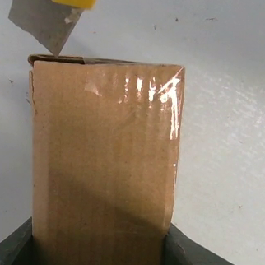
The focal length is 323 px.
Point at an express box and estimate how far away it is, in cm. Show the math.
Location: (103, 225)
Edge pixels: (33, 214), (171, 214)
Apparent span = 171 − 33 = 138 px
True span ≈ 5.0 cm
Depth = focal length × true span / apparent span = 323 × 5.0 / 138 = 11.7 cm
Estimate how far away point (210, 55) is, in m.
0.193
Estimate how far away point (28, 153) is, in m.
0.208
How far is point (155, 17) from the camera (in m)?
0.191
